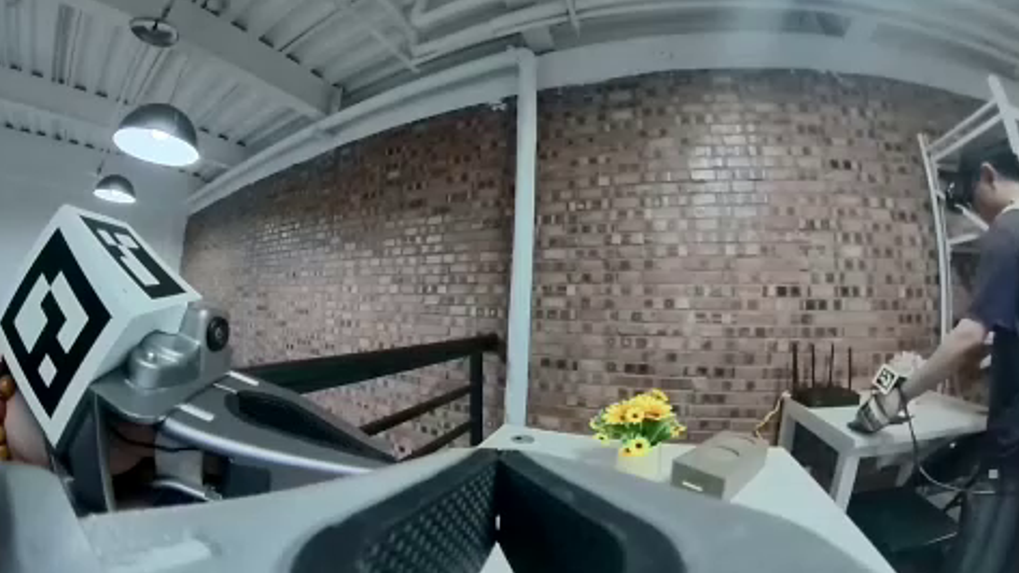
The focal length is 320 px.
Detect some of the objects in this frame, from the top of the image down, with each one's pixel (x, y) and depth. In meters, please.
- yellow flower pot: [653, 464], 0.588 m
- cardboard box: [718, 468], 0.499 m

